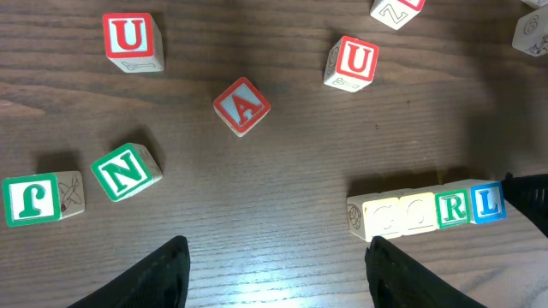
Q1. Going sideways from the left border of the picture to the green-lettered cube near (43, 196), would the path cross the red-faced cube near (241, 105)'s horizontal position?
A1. no

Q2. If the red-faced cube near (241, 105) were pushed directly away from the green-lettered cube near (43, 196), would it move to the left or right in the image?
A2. right

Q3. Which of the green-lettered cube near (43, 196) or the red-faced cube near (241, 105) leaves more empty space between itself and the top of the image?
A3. the green-lettered cube

